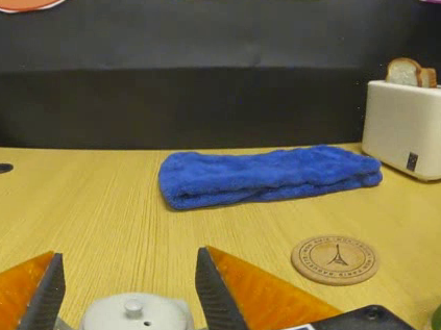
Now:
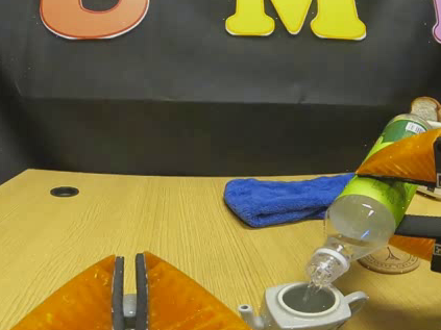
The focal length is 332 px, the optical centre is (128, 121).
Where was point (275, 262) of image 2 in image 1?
[184, 253]
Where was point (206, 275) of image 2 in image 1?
[94, 261]
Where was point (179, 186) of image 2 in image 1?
[119, 162]
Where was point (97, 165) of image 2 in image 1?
[46, 139]
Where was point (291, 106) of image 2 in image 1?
[245, 71]
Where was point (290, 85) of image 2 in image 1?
[243, 48]
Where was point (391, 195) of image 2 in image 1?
moved
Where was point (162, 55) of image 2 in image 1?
[101, 23]
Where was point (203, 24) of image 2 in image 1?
out of view
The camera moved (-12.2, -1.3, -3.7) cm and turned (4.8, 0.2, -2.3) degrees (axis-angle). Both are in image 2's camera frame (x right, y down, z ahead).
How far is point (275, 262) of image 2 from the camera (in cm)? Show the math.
Same point in image 1: (184, 253)
Lens distortion: too large to triangulate
Depth ≈ 32.3 cm
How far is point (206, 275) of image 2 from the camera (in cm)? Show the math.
Same point in image 1: (94, 261)
Lens distortion: too large to triangulate
Depth ≈ 31.1 cm
